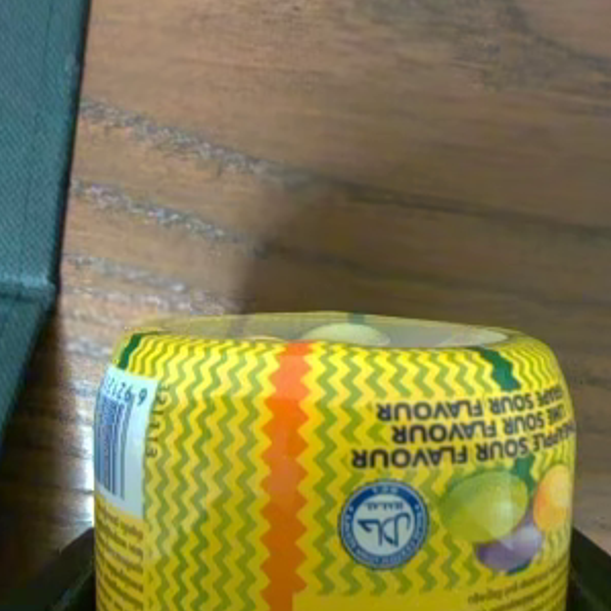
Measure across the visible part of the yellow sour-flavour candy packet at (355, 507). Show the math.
Real size ~ 5.0 cm
Edge pixels: (95, 507), (571, 507)
Apparent size = 571 - 95 = 476 px
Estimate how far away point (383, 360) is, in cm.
6.2
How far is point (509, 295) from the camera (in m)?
0.108
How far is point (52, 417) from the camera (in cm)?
11.6
